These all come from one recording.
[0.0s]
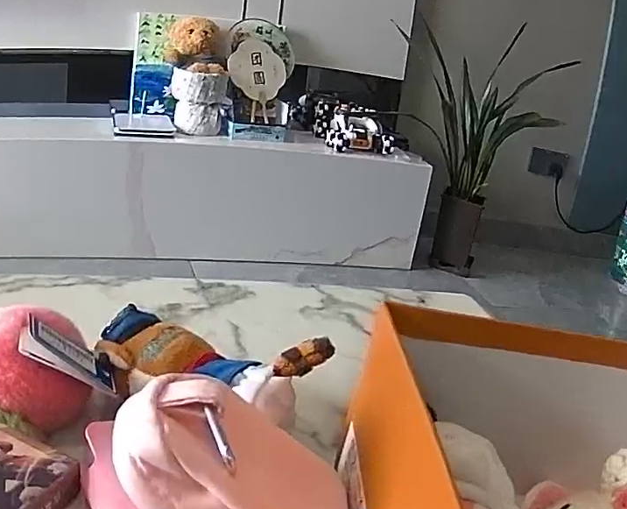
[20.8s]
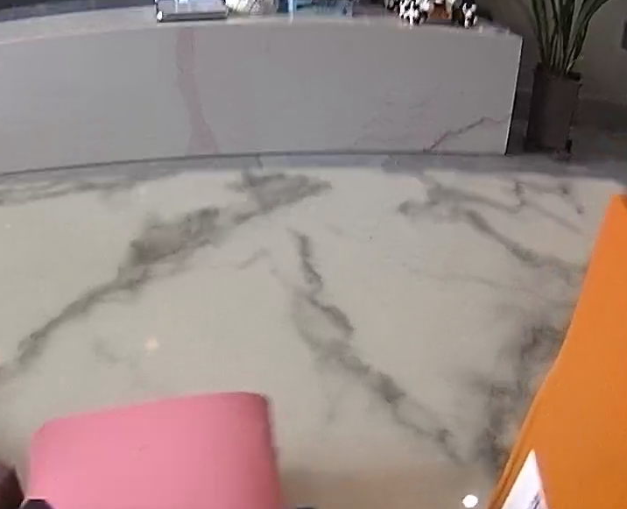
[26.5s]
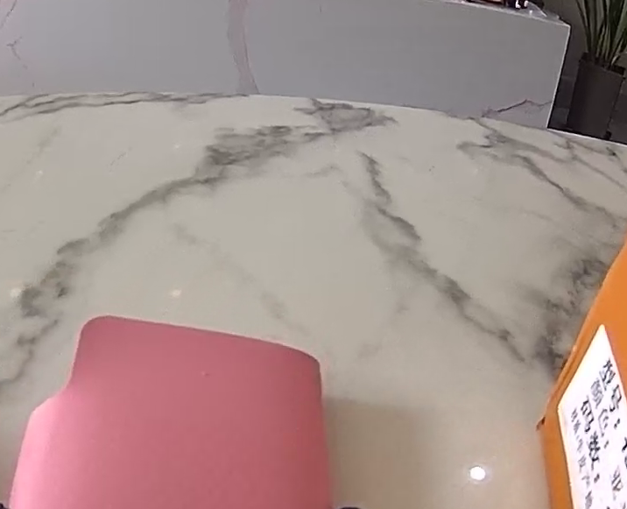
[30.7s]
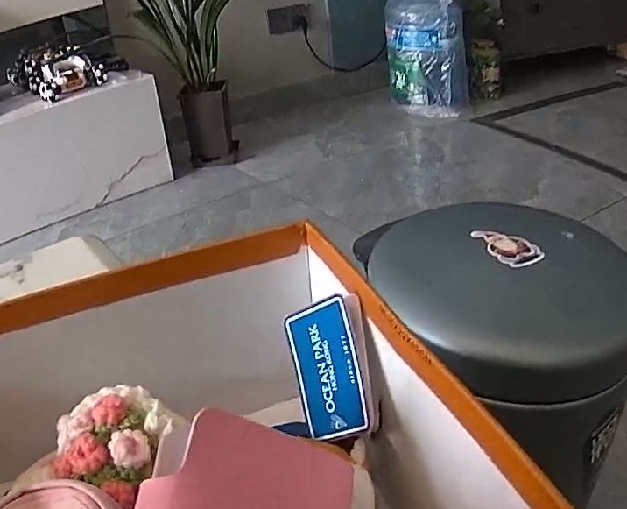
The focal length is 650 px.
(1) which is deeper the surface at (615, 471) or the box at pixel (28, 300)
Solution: surface at (615, 471)
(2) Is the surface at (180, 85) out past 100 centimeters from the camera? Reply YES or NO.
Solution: YES
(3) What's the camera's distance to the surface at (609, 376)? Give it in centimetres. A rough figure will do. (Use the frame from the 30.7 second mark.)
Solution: 44
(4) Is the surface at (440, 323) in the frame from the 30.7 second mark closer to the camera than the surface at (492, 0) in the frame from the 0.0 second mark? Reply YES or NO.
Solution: YES
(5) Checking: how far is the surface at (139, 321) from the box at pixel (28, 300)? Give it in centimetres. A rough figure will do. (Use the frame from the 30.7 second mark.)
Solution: 6
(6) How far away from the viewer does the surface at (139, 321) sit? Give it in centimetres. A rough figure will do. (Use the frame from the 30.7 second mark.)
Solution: 31
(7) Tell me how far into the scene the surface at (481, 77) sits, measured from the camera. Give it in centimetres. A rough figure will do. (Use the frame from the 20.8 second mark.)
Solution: 145
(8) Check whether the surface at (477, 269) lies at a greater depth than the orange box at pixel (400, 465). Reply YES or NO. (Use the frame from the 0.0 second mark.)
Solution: YES
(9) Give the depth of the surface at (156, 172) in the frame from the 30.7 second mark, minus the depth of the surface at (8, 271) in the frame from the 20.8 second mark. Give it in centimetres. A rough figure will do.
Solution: 141
